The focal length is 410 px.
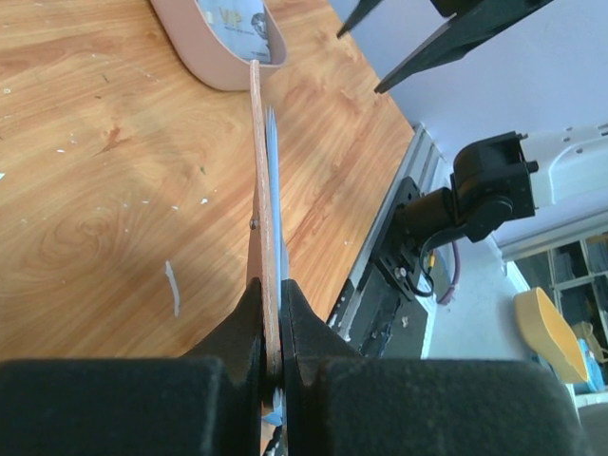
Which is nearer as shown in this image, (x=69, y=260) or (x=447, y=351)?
(x=69, y=260)

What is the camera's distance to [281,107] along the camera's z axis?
16.27 inches

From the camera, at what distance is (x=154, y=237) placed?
0.245m

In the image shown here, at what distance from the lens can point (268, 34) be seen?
1.232 feet

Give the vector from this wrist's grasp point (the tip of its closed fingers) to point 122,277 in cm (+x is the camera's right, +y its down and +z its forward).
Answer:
(-9.1, 0.7, 7.1)

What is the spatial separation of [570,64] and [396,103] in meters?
0.259

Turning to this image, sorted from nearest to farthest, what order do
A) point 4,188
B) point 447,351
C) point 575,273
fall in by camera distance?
point 4,188 < point 447,351 < point 575,273

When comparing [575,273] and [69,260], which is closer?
[69,260]

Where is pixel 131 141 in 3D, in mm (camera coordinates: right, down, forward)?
(-112, -56, 260)

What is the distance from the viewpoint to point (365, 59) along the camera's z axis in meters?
0.660

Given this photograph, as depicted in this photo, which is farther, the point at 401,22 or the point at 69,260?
the point at 401,22

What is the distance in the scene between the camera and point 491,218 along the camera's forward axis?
0.418m

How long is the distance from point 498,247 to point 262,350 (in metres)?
0.807

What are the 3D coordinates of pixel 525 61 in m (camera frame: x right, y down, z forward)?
(0.340, -0.257, 0.650)

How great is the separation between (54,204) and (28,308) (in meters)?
0.056

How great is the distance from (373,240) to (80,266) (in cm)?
30.9

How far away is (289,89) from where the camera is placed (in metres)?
0.438

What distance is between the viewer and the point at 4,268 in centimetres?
17.9

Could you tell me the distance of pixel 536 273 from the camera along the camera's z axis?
465.3 centimetres

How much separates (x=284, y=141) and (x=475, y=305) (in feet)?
1.253

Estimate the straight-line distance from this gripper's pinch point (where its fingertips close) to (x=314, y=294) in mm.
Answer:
196

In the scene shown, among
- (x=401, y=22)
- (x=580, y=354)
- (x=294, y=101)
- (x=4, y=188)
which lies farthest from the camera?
(x=580, y=354)

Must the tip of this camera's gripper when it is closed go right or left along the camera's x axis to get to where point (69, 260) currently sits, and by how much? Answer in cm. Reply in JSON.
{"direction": "left", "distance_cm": 11.0}

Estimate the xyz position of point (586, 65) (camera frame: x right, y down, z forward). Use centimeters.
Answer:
(41.5, -24.0, 62.7)

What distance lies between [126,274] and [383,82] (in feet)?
0.589

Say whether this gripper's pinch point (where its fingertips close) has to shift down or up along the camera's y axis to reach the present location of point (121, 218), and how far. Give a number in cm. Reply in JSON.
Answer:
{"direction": "up", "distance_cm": 2.6}

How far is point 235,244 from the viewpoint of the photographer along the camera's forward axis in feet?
0.963
